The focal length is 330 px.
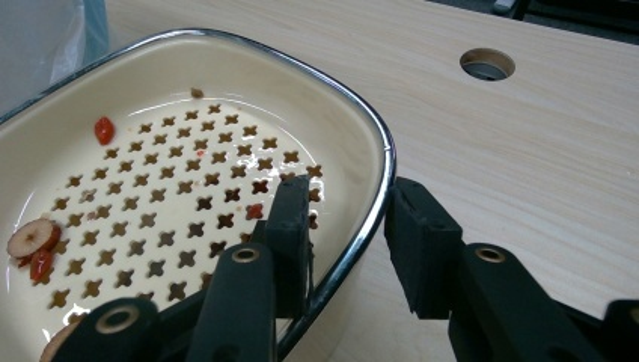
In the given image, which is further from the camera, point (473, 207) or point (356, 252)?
point (473, 207)

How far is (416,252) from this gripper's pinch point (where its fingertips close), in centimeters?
3.9

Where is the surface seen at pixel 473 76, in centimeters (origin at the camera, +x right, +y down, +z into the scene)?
(14.9, -10.1, 31.2)

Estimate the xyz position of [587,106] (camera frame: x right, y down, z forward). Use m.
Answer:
(0.229, -0.064, 0.276)

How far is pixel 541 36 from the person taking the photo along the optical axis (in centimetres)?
33.0

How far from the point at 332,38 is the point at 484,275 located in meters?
0.34

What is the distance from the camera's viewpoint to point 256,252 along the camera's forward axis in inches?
2.76

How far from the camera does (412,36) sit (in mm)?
346

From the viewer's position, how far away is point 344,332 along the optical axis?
19.4cm

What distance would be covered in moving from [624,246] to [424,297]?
21.7 centimetres

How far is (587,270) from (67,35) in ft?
1.11

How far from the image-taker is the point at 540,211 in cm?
22.6

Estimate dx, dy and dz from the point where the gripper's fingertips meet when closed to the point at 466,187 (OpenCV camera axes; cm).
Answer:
(10.1, -0.4, 12.9)

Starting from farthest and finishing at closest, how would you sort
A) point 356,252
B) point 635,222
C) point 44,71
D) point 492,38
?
point 492,38, point 635,222, point 44,71, point 356,252

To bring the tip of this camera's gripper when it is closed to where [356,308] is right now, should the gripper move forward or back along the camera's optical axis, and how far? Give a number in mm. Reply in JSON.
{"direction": "forward", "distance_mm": 89}

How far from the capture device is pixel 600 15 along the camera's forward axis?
0.82m

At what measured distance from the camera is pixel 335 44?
34.9 centimetres

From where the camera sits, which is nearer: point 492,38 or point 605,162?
point 605,162

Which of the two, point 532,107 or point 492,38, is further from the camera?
point 492,38

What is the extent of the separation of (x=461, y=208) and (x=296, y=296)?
189 millimetres

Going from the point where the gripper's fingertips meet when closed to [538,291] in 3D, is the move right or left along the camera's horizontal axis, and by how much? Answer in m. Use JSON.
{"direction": "right", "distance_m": 0.030}

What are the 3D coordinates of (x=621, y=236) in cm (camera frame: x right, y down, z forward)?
(19.9, 3.6, 21.3)

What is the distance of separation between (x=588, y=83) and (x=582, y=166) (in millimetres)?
98

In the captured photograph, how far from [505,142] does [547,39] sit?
0.501ft

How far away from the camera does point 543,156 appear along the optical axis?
9.90 inches

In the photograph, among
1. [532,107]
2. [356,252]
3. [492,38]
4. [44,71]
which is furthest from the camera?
[492,38]

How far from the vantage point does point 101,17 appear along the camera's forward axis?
204 mm
